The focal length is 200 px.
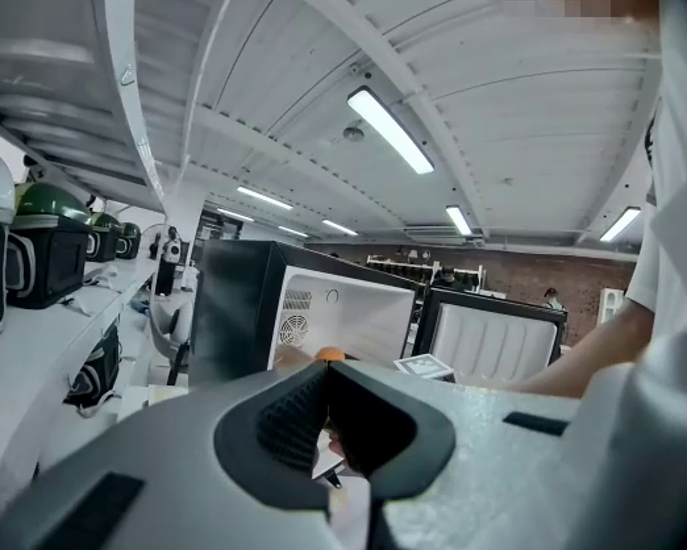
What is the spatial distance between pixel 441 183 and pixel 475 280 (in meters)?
2.245

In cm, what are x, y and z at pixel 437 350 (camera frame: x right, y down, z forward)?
(22.3, 17.9, 43.9)

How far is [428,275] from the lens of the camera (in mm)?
4188

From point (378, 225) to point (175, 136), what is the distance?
13.568 ft

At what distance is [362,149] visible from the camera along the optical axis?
2294 millimetres

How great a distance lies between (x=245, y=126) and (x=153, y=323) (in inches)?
97.46

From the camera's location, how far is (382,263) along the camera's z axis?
4.371 m

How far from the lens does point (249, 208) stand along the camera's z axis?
3.993m

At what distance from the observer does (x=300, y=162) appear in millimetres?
2661

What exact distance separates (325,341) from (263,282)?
1.398ft

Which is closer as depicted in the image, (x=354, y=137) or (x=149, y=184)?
(x=149, y=184)

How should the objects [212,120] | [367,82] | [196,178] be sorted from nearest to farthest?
[367,82]
[212,120]
[196,178]

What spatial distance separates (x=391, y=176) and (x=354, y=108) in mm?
1703

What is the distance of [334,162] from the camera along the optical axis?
269.8 cm

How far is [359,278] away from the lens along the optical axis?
0.306 metres

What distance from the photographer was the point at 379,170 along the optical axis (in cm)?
270.7

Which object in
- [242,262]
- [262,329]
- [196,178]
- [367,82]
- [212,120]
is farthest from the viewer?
[196,178]

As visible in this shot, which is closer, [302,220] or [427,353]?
[427,353]

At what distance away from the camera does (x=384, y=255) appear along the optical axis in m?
4.511

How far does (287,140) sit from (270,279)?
2833mm

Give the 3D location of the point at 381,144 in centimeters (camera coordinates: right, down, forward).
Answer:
(48.0, -156.7, 211.3)

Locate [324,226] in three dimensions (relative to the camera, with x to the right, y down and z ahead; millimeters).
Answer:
(-427, -1100, 4423)

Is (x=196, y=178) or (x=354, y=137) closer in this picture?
(x=354, y=137)
